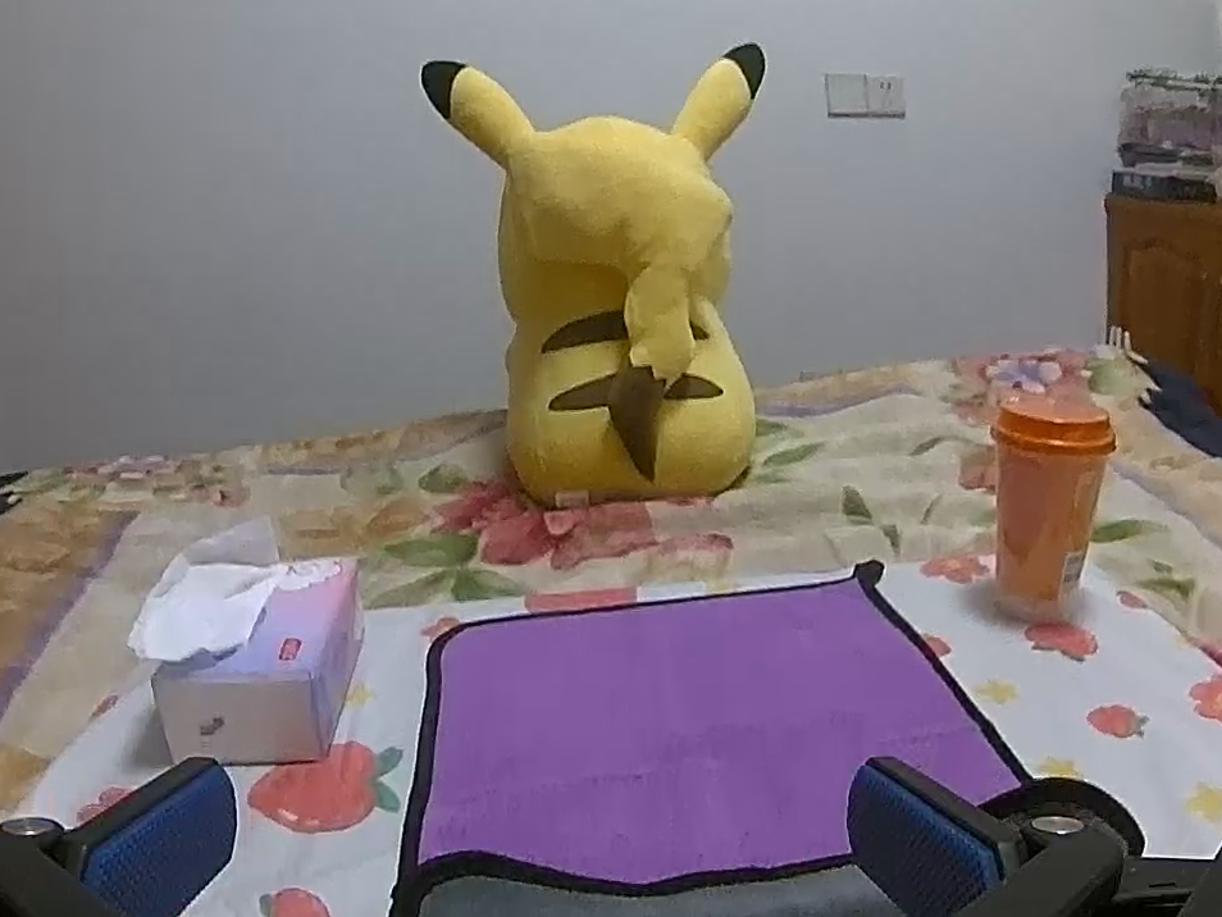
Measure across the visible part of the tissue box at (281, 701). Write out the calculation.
True size ≈ 7.2 cm
Endpoints: (252, 635), (308, 760)
Size in the image = sqrt((308 - 252)^2 + (760 - 635)^2) = 137 px
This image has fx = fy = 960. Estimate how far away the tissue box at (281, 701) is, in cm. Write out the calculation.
Depth = focal length * true size / size in the image = 960 * 7.2 / 137 = 50.5 cm
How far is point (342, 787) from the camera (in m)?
0.459
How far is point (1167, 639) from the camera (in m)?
0.510
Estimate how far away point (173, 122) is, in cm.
161.0
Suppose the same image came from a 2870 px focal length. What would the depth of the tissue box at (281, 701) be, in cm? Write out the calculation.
Depth = focal length * true size / size in the image = 2870 * 7.2 / 137 = 150.8 cm
